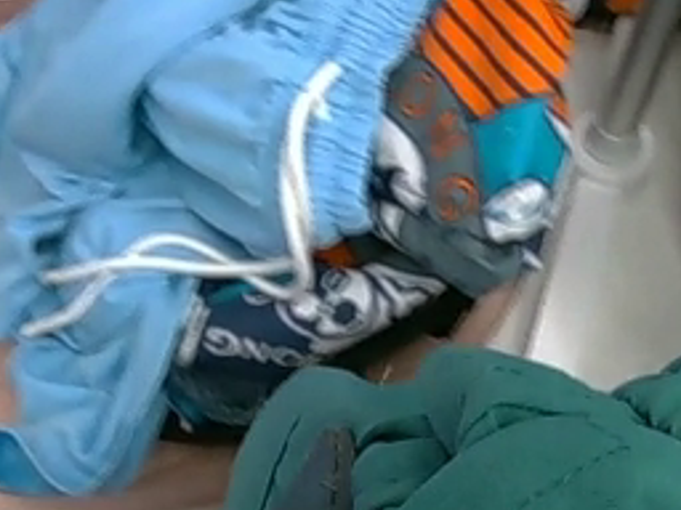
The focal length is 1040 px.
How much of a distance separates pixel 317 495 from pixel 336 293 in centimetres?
38.2

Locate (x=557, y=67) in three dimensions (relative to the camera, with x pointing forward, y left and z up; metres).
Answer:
(0.422, -0.087, 0.076)

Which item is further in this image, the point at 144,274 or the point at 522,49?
the point at 144,274

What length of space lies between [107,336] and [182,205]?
0.246 ft

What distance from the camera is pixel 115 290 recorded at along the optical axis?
1.692 ft

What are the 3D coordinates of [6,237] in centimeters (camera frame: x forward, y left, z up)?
(56.4, 18.1, 0.9)

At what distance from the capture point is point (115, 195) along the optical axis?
21.27 inches

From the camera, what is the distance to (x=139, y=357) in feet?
1.627

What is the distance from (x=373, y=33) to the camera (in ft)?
1.550

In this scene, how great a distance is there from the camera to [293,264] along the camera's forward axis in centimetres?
48.4

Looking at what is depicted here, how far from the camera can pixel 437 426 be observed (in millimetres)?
128

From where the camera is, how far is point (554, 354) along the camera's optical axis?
1.812 ft

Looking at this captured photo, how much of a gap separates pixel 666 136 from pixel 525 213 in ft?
0.881

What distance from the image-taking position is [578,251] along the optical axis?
588mm

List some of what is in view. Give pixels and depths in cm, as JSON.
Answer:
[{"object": "blue shorts", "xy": [190, 75], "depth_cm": 48.0}]

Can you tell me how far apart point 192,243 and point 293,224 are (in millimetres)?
78
